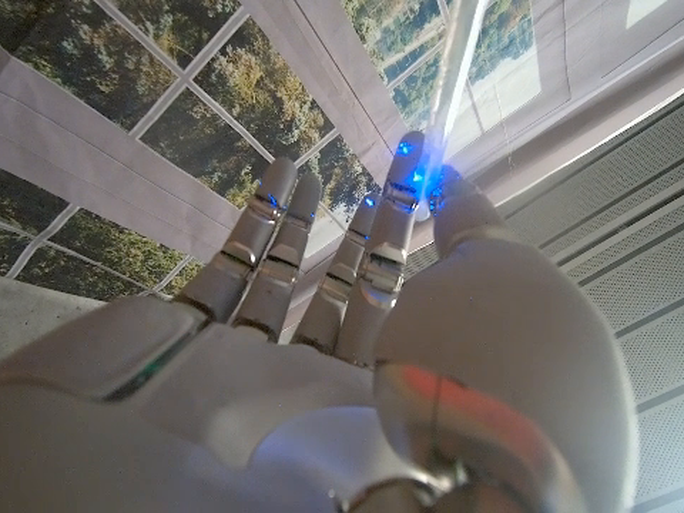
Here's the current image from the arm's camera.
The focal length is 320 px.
Tell which is farther away: the spot at pixel (86, 49) or the spot at pixel (545, 73).
the spot at pixel (545, 73)
Range to the spot at pixel (631, 138)?
about 124.0 cm
How far does the spot at pixel (622, 234) lie from the point of view of this shot?
about 112.6 cm
how far away is the spot at pixel (616, 201) from the camera in this shot
about 118.0 cm
Tell me the distance from the viewpoint to the spot at pixel (580, 268).
about 115.1 cm
